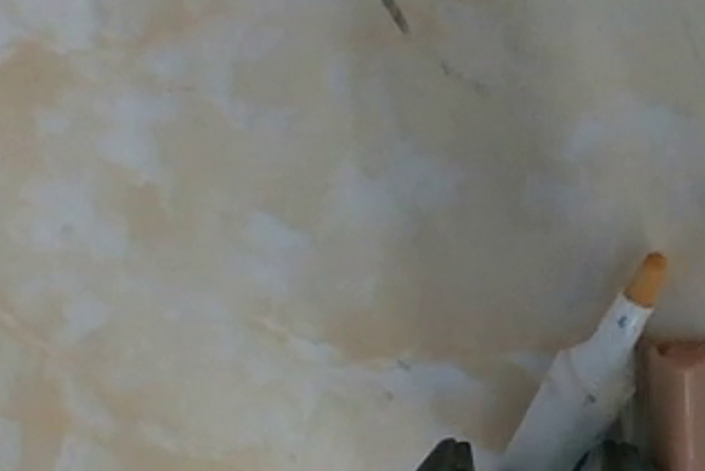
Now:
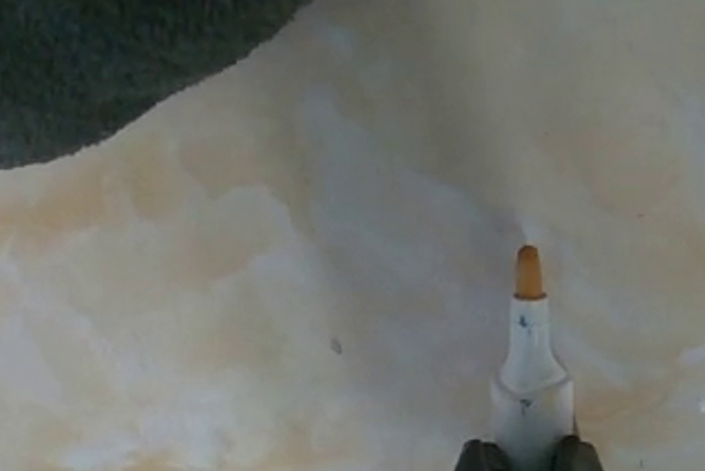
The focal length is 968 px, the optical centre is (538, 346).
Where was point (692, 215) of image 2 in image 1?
out of view
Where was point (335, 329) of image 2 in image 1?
out of view
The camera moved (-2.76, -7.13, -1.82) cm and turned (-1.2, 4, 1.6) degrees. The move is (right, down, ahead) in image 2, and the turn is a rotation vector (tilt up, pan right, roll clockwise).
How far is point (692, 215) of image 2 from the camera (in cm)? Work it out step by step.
In image 1: out of view, so can't triangulate
Depth by eye ≈ 13.6 cm
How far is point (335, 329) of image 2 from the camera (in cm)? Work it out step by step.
In image 1: out of view, so can't triangulate
Depth by eye ≈ 15.6 cm
